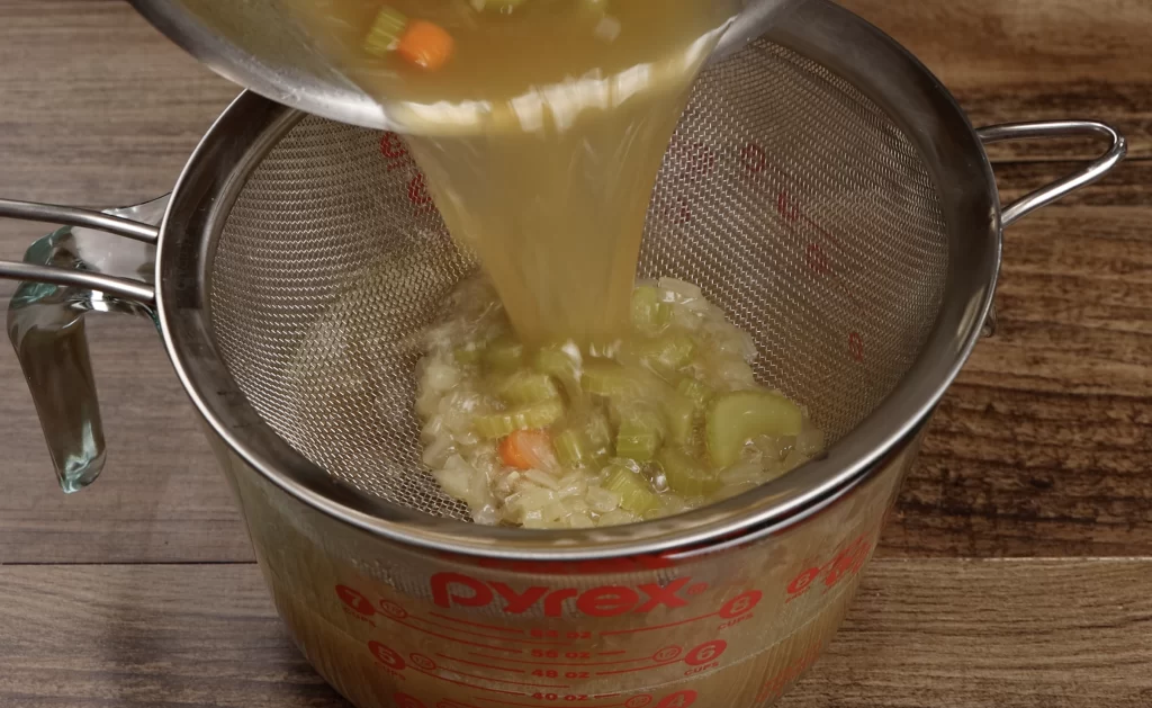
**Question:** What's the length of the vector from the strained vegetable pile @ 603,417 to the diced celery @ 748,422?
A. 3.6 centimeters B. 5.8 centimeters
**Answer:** A.

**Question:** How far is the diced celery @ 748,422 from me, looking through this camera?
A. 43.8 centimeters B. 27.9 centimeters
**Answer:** A.

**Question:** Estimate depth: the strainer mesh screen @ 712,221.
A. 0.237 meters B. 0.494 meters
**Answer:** B.

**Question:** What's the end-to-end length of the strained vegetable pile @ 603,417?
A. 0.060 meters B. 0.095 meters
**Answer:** B.

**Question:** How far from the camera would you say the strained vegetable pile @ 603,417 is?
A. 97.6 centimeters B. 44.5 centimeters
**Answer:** B.

